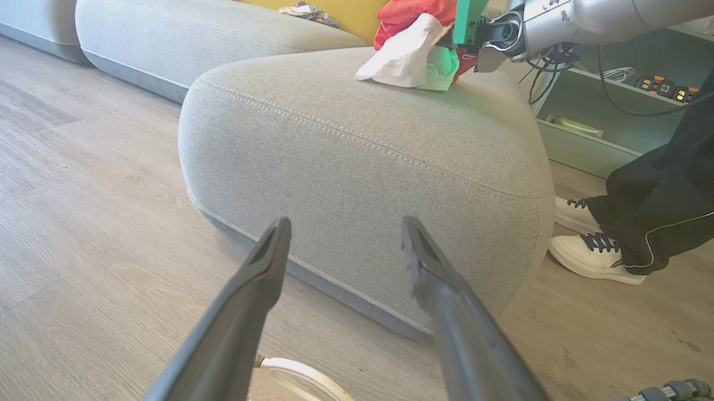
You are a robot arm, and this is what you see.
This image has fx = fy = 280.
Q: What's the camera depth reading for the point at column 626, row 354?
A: 577mm.
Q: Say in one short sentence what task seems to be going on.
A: A robot arm seems to be picking up clothes or cloths from a seat.
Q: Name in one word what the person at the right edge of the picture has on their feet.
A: Shoes
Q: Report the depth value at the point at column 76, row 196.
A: 619mm.
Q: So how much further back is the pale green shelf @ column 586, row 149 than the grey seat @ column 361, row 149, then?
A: 1051mm.
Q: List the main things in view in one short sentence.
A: In view are grey sofa pieces, a pile of red, white and green fabric, a robot arm, gripper fingers, a green shelf unit, a person's legs and shoes, and part of a round-rimmed object on a wooden floor.
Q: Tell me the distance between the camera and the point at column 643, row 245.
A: 682mm.
